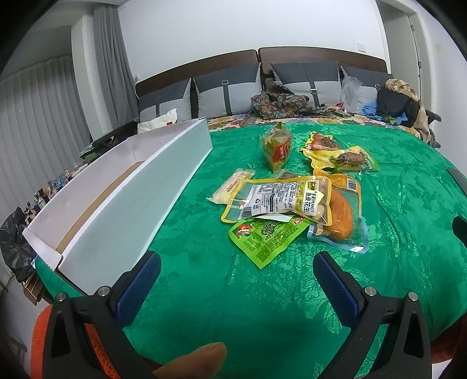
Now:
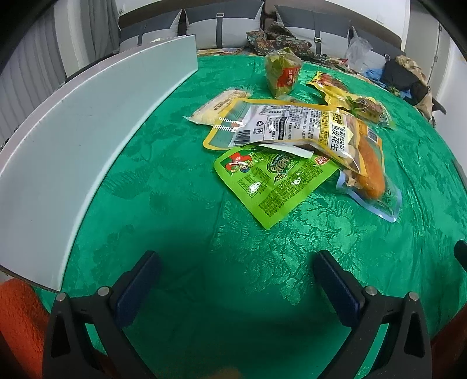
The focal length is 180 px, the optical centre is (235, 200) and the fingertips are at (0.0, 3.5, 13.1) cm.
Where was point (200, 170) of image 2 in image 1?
[220, 237]
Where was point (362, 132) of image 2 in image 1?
[342, 185]
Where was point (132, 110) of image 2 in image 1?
[168, 192]
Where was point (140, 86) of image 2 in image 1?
[171, 173]
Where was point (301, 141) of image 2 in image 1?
[284, 210]
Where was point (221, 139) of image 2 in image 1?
[232, 214]
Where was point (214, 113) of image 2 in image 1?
[227, 194]
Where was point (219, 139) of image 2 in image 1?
[231, 214]
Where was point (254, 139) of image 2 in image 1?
[254, 213]
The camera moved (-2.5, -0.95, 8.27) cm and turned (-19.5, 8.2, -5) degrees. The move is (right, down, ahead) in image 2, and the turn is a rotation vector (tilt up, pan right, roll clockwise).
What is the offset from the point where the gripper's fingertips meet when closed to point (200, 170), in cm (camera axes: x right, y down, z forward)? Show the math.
Same point in image 1: (220, 237)
Lens distortion: small
With the camera's turn undone = (220, 237) rotated by (19.5, -8.2, 5) degrees = (193, 173)
Shift in x = 193 - 200 = -7 px, too small to triangulate
Depth by eye ≈ 15.6 cm
Right of the camera = (x - centre x) · depth / focal length = (200 - 235) · 15.6 / 180 = -3.0 cm
Down from the camera = (y - centre y) · depth / focal length = (170 - 200) · 15.6 / 180 = -2.6 cm
From the fingertips = (right, down, depth) - fingertips = (-3.0, -2.6, 15.6) - (0.0, 3.5, 13.1) = (-3.0, -6.1, 2.5) cm
Would closing now pinch that exact spot? no
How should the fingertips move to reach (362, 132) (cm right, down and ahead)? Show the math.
Same point in image 1: (342, 185)
Lens distortion: too large to triangulate
Depth by eye ≈ 18.9 cm
Right of the camera ≈ 17.5 cm
Down from the camera ≈ -9.4 cm
From the fingertips = (right, down, depth) - fingertips = (17.5, -9.4, 18.9) - (0.0, 3.5, 13.1) = (17.5, -12.9, 5.8) cm
Would closing now pinch that exact spot? no
